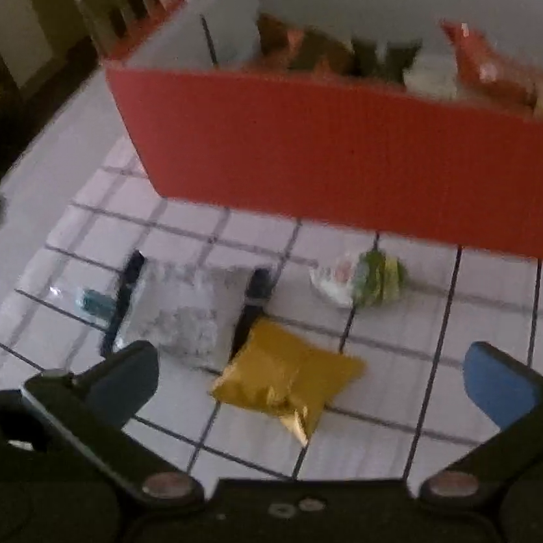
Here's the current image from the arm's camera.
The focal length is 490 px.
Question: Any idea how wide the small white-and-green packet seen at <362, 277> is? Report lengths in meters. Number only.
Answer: 0.029

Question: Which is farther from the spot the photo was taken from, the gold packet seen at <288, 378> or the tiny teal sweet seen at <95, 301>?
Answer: tiny teal sweet

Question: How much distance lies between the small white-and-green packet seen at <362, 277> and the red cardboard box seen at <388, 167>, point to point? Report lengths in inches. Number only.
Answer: 2.2

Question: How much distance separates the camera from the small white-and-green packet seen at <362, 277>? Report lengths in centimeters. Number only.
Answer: 24.2

